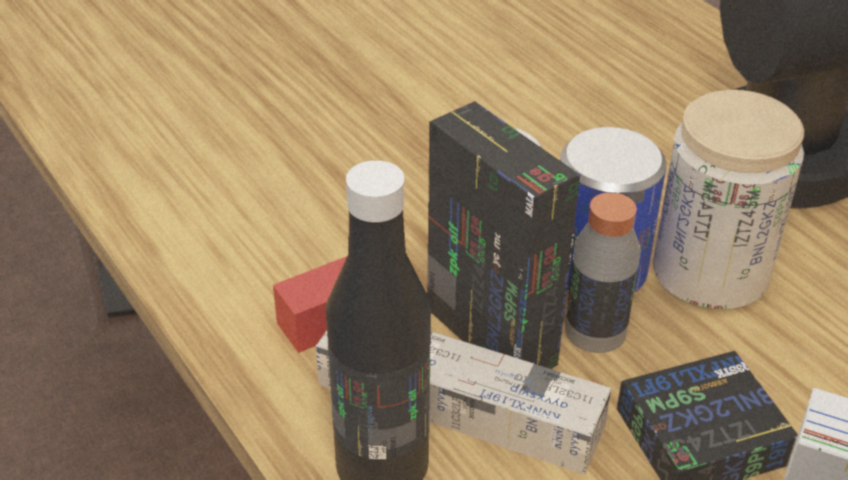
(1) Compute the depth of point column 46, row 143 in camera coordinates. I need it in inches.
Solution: I'd say 40.5 in.
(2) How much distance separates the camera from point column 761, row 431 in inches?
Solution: Its depth is about 29.7 in.
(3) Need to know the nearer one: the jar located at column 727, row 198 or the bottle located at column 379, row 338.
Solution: The bottle is closer.
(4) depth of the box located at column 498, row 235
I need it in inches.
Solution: About 29.8 in.
